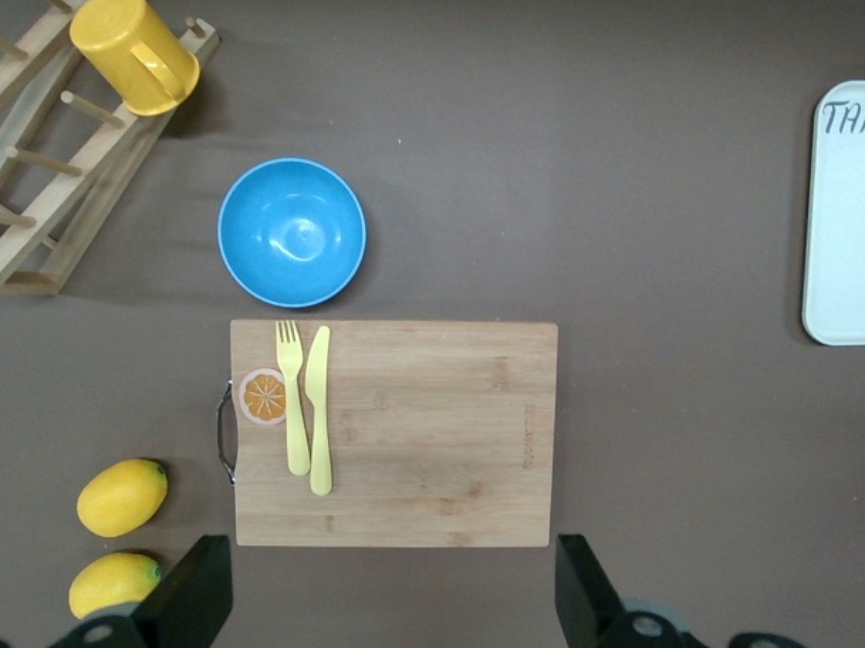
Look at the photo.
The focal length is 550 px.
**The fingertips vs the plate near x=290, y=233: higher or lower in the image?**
lower

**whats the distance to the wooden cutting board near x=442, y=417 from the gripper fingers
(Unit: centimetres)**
40.0 centimetres

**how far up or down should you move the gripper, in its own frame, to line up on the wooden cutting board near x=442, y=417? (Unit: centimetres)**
down 5.2 centimetres

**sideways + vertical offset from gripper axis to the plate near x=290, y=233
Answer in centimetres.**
left 12.7 centimetres, up 13.2 centimetres

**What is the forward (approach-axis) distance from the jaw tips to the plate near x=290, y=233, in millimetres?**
389 millimetres

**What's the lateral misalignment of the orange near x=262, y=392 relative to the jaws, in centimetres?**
left 15.9 centimetres

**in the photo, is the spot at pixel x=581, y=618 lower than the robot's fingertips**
yes

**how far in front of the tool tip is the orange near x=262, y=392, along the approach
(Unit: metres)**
0.388 metres

